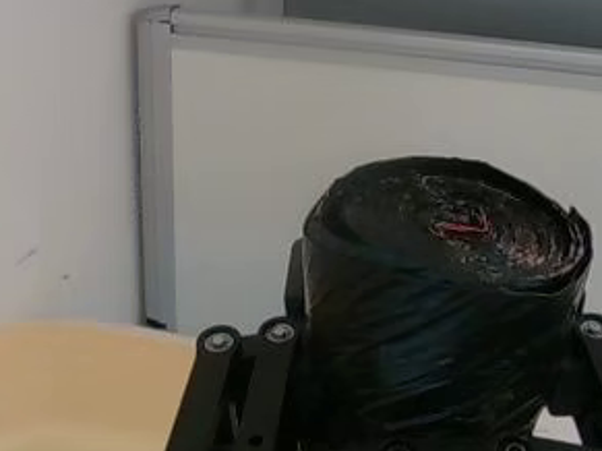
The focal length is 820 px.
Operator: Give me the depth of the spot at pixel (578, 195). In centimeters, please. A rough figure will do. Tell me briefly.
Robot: The distance from the camera to the spot at pixel (578, 195) is 67 centimeters.
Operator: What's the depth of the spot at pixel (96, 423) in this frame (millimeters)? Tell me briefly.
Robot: The spot at pixel (96, 423) lies at roughly 562 millimeters from the camera.
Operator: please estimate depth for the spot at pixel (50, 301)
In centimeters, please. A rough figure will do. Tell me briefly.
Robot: From the viewpoint of this photo, the spot at pixel (50, 301) is 69 centimeters away.
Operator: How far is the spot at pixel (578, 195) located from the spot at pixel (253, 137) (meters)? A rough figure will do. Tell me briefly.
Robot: The distance from the spot at pixel (578, 195) to the spot at pixel (253, 137) is 0.29 meters.
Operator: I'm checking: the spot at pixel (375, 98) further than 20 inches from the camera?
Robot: Yes
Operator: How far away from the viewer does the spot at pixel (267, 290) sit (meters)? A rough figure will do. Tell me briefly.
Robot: Relative to the camera, the spot at pixel (267, 290) sits at a depth of 0.77 meters.
